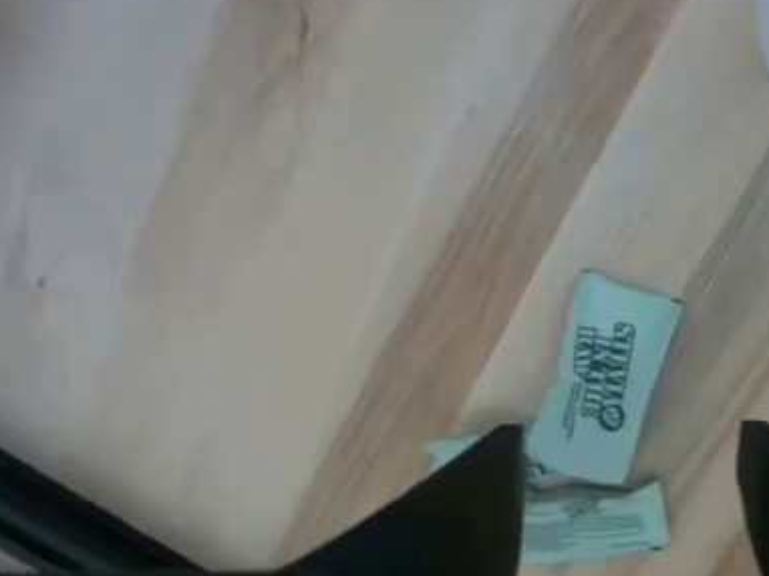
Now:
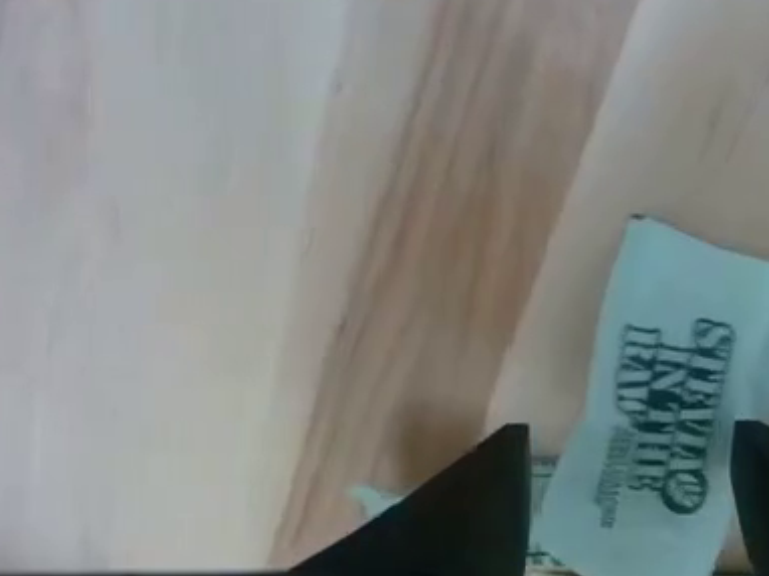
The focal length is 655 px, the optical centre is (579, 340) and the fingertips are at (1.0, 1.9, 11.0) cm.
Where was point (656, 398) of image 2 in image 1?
[595, 365]
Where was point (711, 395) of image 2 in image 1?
[624, 363]
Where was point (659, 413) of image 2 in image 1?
[597, 373]
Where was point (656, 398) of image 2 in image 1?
[595, 365]
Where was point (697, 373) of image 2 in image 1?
[616, 351]
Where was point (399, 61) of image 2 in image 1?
[467, 181]
